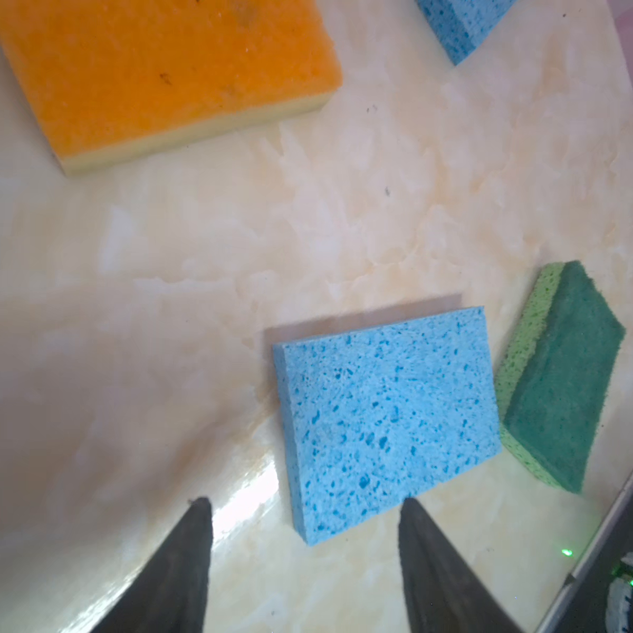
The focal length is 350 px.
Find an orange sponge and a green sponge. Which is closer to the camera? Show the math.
Orange sponge: pixel (142, 75), depth ≈ 11.7 cm
Green sponge: pixel (554, 374), depth ≈ 20.6 cm
Compare the depths: 11.7 < 20.6
Answer: orange sponge
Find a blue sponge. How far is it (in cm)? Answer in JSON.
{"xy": [388, 396], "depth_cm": 16.0}
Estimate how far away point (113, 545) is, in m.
0.122
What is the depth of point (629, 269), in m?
0.295
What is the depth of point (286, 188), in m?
0.160
